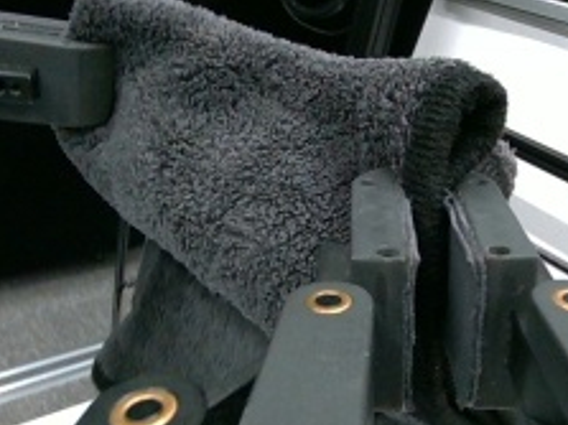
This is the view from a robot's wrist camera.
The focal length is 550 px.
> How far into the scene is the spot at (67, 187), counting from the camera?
Maybe 135.6cm.
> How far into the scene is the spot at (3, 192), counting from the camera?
Maybe 128.1cm.
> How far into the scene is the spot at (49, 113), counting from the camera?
Maybe 16.6cm.
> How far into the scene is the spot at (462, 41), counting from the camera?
Maybe 140.7cm.
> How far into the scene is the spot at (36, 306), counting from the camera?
Maybe 149.2cm.
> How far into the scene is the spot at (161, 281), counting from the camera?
Maybe 18.3cm.
